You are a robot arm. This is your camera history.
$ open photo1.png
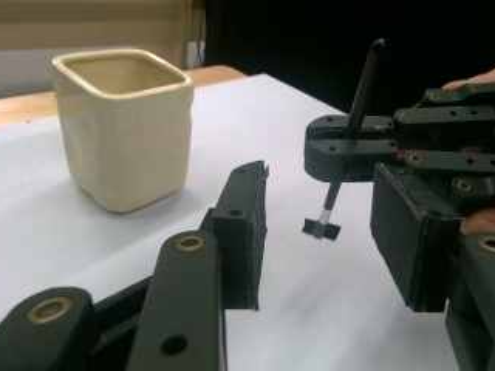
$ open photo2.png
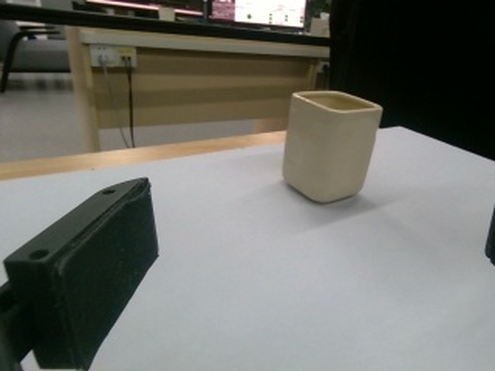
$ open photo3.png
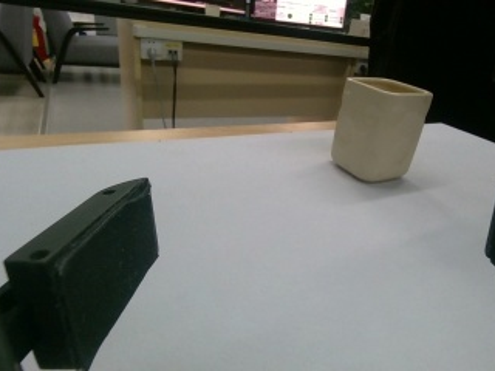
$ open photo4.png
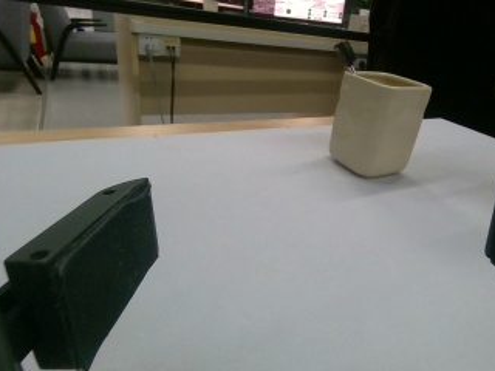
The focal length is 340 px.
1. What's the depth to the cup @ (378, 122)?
357 millimetres.
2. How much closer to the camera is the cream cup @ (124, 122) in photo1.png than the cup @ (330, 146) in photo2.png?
113 millimetres.
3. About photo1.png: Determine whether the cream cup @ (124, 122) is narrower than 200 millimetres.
Yes.
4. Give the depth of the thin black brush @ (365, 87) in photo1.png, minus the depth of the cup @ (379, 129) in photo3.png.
-211 millimetres.
